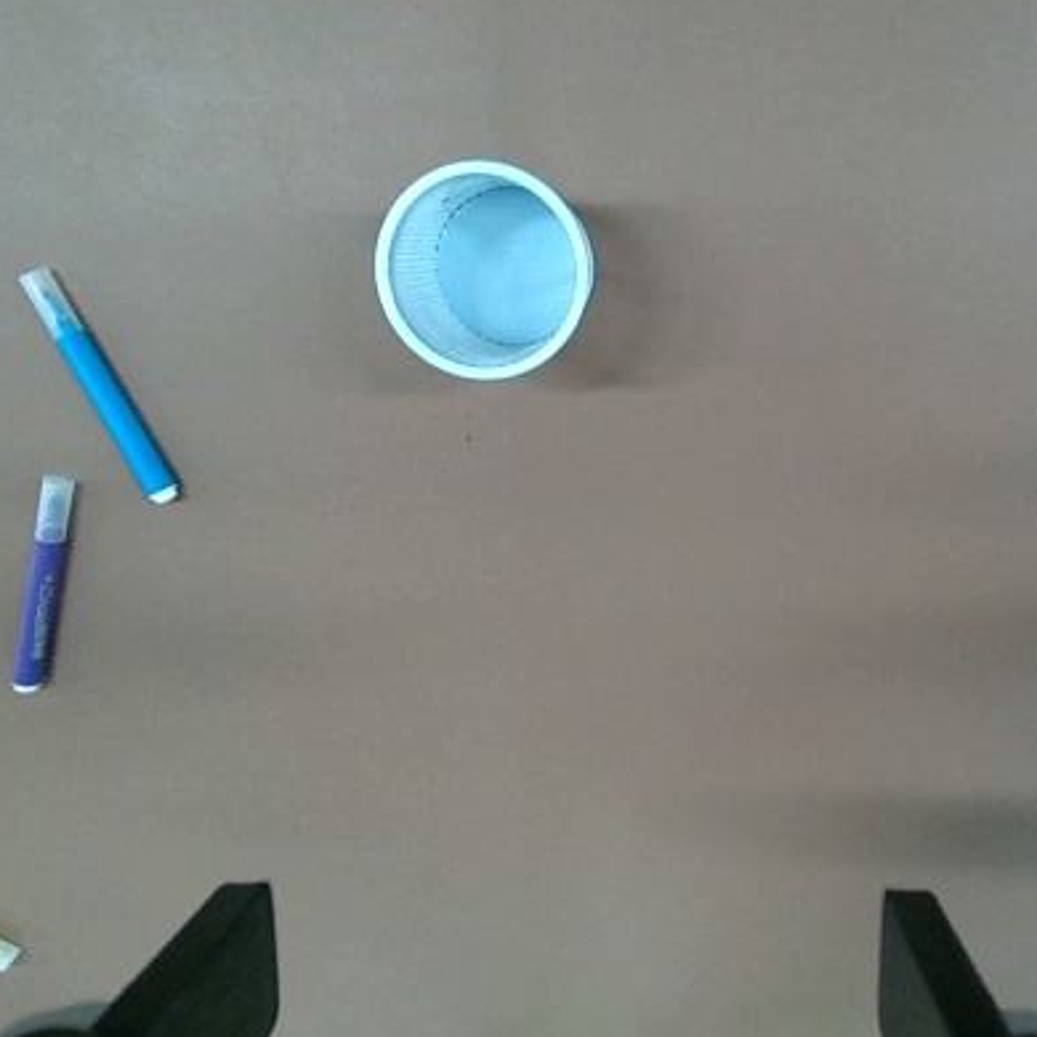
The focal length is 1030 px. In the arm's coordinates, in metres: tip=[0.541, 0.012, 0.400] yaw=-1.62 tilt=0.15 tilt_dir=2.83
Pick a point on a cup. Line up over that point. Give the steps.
Cup: at (482, 259)
Spot straight below the gripper: (658, 459)
Offset right in the image ≈ -0.088 m
Offset up in the image ≈ 0.104 m
Image right, in the arm's axes = (cos(yaw), sin(yaw)) = (cos(-1.62), sin(-1.62)) = (-0.049, -0.999)
Image up, in the arm's axes = (-sin(yaw), cos(yaw)) = (0.999, -0.049)
Move = offset right × image right + offset up × image up = -0.088 × (-0.049, -0.999) + 0.104 × (0.999, -0.049) = (0.108, 0.083) m
Target = tip + move = (0.541, 0.012) + (0.108, 0.083) = (0.649, 0.095) m
Distance to move = √(0.108² + 0.083²) = 0.136 m
Lined up already (within 0.02 m)? 0.136 ≥ 0.02, so no
